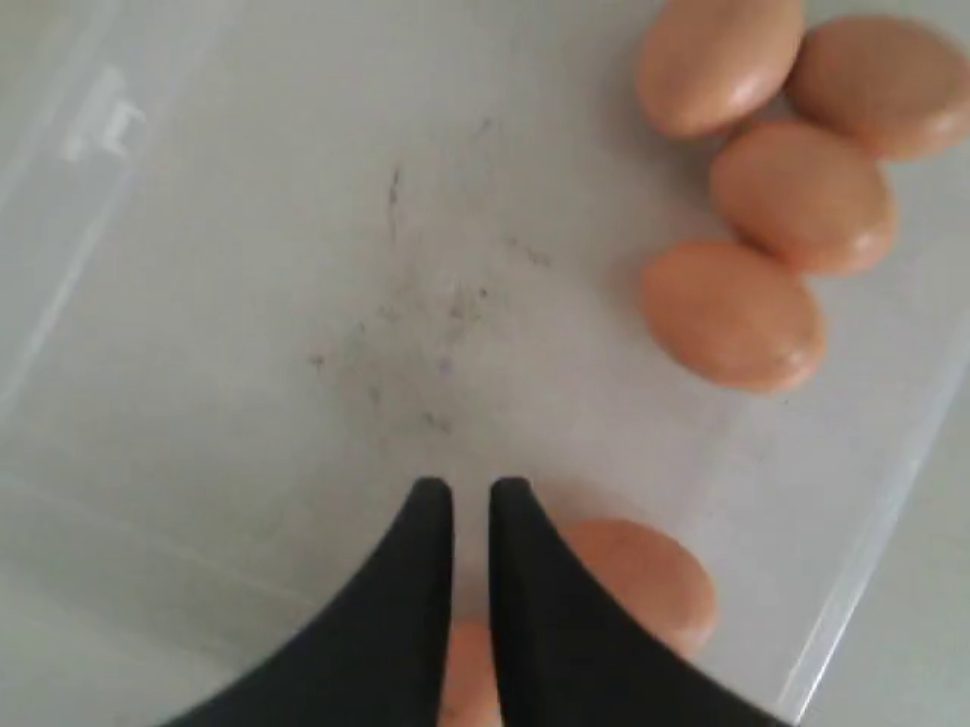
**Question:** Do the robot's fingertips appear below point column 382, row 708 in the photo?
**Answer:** No.

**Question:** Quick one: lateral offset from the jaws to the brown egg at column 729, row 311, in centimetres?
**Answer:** 7.2 centimetres right, more or less.

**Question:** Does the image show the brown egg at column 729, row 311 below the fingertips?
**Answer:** No.

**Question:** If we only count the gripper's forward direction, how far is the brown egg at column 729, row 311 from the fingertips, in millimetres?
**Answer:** Roughly 99 millimetres.

